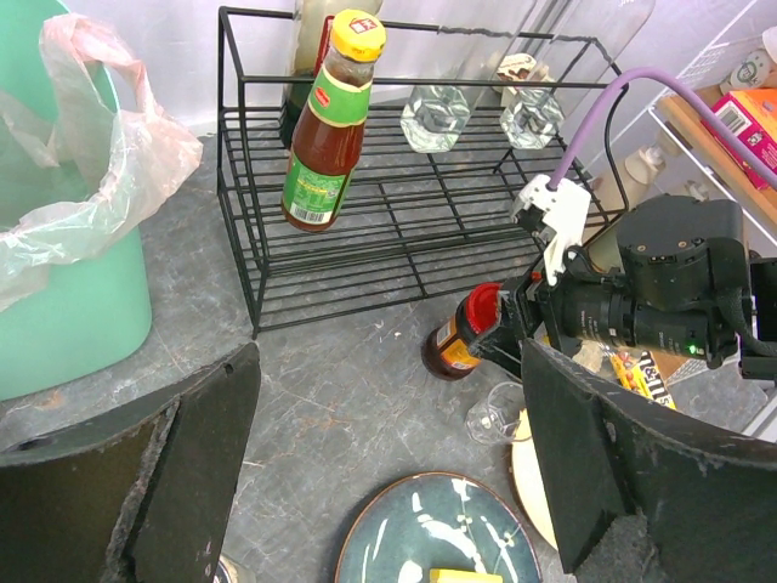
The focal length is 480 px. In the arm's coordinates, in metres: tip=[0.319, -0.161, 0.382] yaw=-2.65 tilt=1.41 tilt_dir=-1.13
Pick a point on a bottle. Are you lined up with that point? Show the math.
Bottle: pixel (328, 139)
Where the gripper would land if it went straight down: (283, 500)
Error right in the picture ≈ -0.015 m (measured parallel to the ground, though from here the point appears right of the landing spot)
Error up in the picture ≈ 0.207 m
Picture right, in the arm's axes = (cos(yaw), sin(yaw)) = (cos(-2.65), sin(-2.65)) = (-0.882, -0.472)
Picture up, in the arm's axes = (-sin(yaw), cos(yaw)) = (0.472, -0.882)
Move = error right × picture right + error up × picture up = -0.015 × (-0.882, -0.472) + 0.207 × (0.472, -0.882) = (0.111, -0.175) m
Target = tip + move = (0.319, -0.161) + (0.111, -0.175) = (0.430, -0.336) m
Length of the move = √(0.111² + (-0.175)²) = 0.207 m
Lined up (within 0.02 m)? 0.207 ≥ 0.02, so no
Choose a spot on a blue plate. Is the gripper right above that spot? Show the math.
Blue plate: pixel (435, 519)
Where the gripper would land if it went straight down: (283, 500)
Error right in the picture ≈ 0.153 m
Error up in the picture ≈ -0.013 m
Picture right, in the arm's axes = (cos(yaw), sin(yaw)) = (cos(-2.65), sin(-2.65)) = (-0.882, -0.472)
Picture up, in the arm's axes = (-sin(yaw), cos(yaw)) = (0.472, -0.882)
Move = error right × picture right + error up × picture up = 0.153 × (-0.882, -0.472) + (-0.013) × (0.472, -0.882) = (-0.141, -0.061) m
Target = tip + move = (0.319, -0.161) + (-0.141, -0.061) = (0.178, -0.222) m
Length of the move = √((-0.141)² + (-0.061)²) = 0.154 m
Lined up (within 0.02 m)? 0.154 ≥ 0.02, so no
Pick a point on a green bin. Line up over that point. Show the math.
Green bin: pixel (85, 322)
Where the gripper would land if it went straight down: (283, 500)
Error right in the picture ≈ -0.173 m
Error up in the picture ≈ 0.105 m
Picture right, in the arm's axes = (cos(yaw), sin(yaw)) = (cos(-2.65), sin(-2.65)) = (-0.882, -0.472)
Picture up, in the arm's axes = (-sin(yaw), cos(yaw)) = (0.472, -0.882)
Move = error right × picture right + error up × picture up = -0.173 × (-0.882, -0.472) + 0.105 × (0.472, -0.882) = (0.202, -0.011) m
Target = tip + move = (0.319, -0.161) + (0.202, -0.011) = (0.521, -0.172) m
Length of the move = √(0.202² + (-0.011)²) = 0.202 m
Already lined up (within 0.02 m)? 0.202 ≥ 0.02, so no
